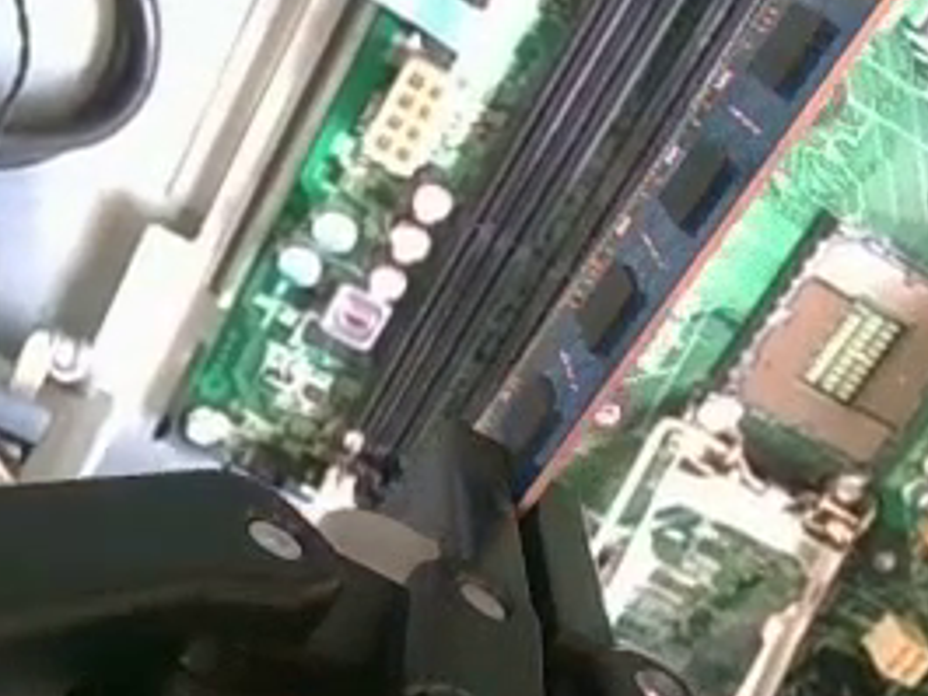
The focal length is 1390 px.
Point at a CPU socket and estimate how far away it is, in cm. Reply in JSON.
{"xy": [835, 351], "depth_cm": 28.9}
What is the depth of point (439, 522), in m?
0.142
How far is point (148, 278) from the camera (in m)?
0.284
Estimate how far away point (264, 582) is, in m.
0.106
